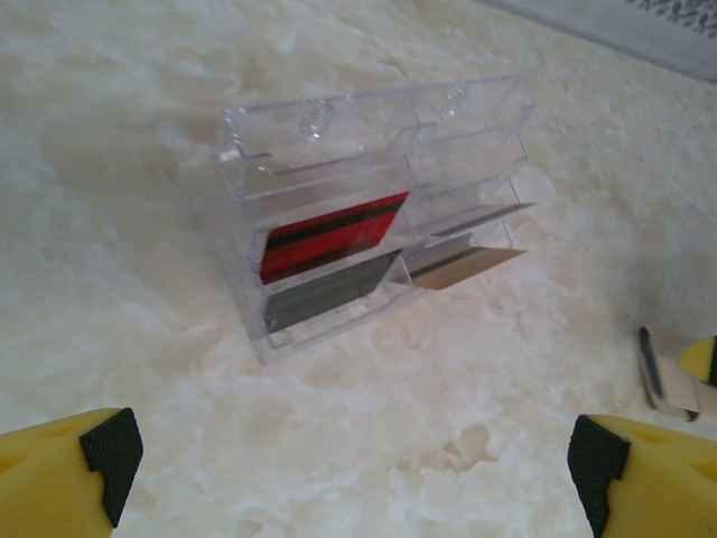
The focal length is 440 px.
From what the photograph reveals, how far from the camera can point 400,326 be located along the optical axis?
0.301 m

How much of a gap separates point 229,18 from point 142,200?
16.1 centimetres

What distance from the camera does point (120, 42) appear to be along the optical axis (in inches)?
10.95

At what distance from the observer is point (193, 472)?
0.223m

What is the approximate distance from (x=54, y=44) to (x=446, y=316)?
30.4 centimetres

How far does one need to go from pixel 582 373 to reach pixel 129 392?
33.2 cm

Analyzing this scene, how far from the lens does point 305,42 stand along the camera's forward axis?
34.3cm

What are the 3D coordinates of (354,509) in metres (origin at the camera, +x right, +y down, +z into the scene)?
(0.002, 0.135, 0.251)

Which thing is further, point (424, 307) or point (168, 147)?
point (424, 307)

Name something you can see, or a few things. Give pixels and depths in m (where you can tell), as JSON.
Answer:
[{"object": "grey card", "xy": [331, 294], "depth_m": 0.256}, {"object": "clear plastic compartmented box", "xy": [370, 213]}]

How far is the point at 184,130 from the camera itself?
0.278m

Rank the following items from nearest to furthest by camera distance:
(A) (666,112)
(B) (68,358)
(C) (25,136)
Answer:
(B) (68,358)
(C) (25,136)
(A) (666,112)

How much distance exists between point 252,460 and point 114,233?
0.476 ft

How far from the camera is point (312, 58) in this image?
34.0 centimetres

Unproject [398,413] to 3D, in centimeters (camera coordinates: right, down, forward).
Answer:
(3.0, 8.9, 28.0)

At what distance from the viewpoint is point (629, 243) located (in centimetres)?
44.1

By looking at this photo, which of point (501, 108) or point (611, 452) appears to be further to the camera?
point (501, 108)

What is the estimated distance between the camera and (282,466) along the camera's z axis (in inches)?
9.52
